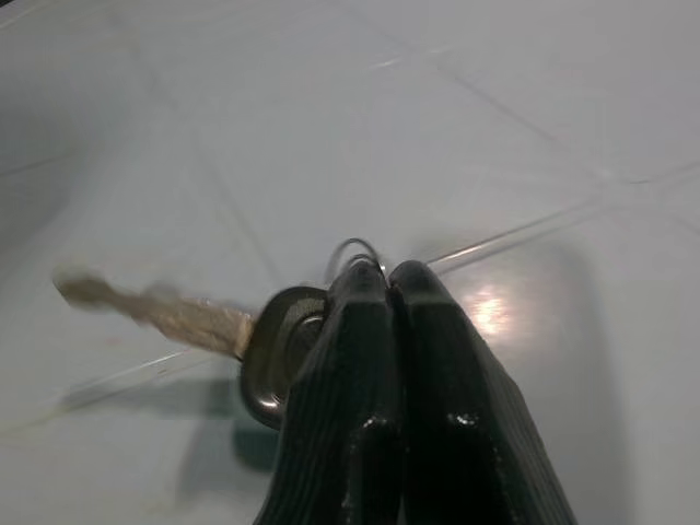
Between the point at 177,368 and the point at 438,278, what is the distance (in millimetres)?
64

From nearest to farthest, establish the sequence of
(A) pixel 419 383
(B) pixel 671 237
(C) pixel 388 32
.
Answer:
(A) pixel 419 383 → (B) pixel 671 237 → (C) pixel 388 32

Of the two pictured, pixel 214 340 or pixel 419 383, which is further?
pixel 214 340

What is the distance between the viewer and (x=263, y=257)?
12.4 centimetres

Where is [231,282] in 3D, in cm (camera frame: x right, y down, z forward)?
(-3.1, 0.7, 11.7)

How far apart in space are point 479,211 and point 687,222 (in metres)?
0.05

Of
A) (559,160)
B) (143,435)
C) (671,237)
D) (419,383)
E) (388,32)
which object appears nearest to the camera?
(419,383)

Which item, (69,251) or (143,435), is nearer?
(143,435)

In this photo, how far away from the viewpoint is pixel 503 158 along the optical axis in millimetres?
146

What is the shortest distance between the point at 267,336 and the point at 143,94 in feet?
0.48

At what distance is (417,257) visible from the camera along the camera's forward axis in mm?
121

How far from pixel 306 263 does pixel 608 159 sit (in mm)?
101

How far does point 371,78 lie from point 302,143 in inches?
1.98

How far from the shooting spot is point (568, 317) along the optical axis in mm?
105

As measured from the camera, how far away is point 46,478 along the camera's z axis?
3.63 inches

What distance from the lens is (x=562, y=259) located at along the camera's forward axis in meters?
0.12

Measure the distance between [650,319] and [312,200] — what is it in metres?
0.10

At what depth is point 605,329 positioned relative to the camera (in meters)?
0.10

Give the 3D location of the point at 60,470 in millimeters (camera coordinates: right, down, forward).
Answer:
(-60, 45, 93)

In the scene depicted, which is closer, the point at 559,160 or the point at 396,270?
the point at 396,270

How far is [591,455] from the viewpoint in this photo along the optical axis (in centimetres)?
8.5

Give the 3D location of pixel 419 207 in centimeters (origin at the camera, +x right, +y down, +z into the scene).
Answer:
(2.1, -1.5, 13.4)

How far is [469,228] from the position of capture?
127 millimetres
